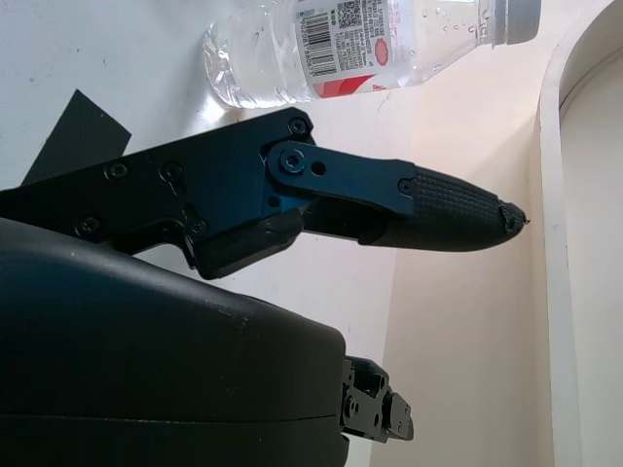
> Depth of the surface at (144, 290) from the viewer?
~0.056 m
